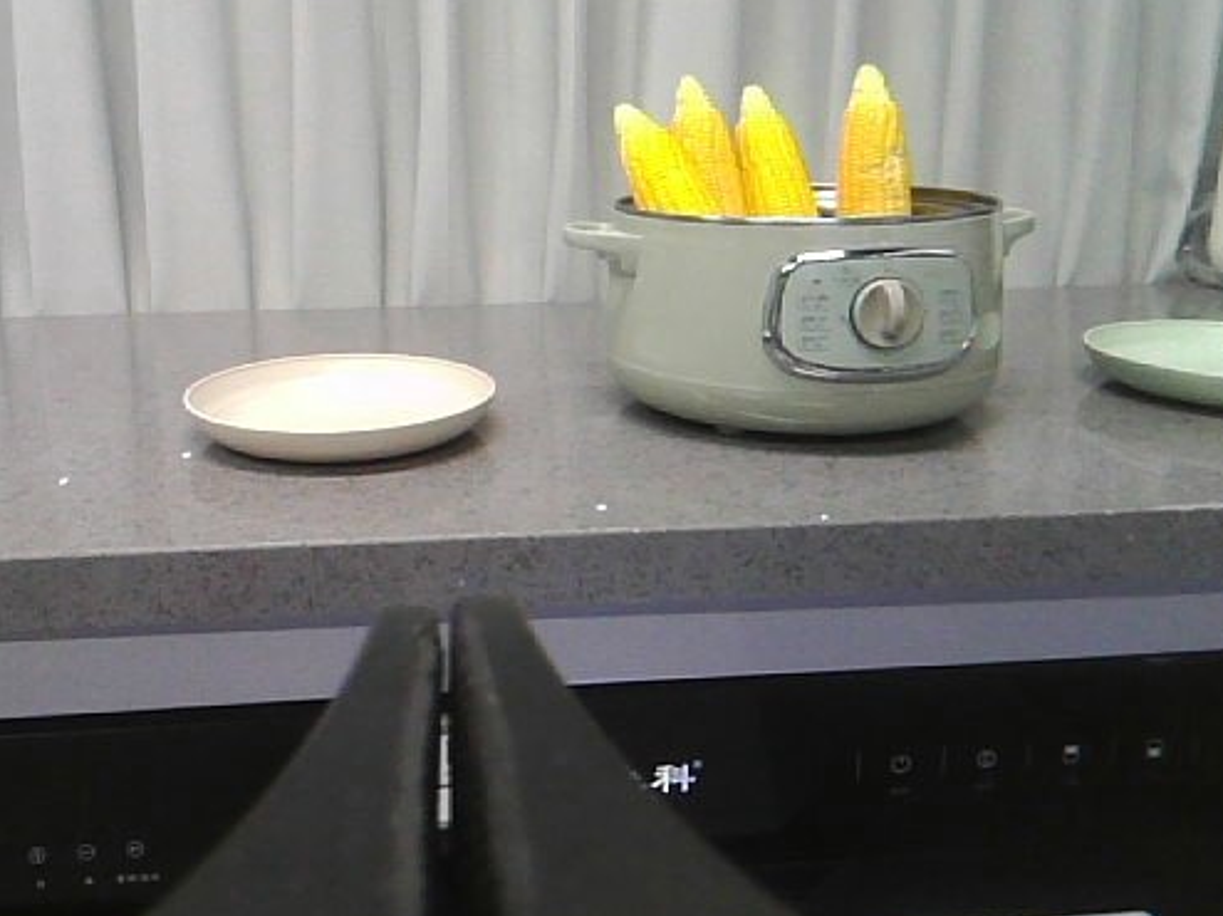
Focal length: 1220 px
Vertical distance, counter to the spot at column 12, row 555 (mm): 0
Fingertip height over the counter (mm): 163
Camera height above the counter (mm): 222
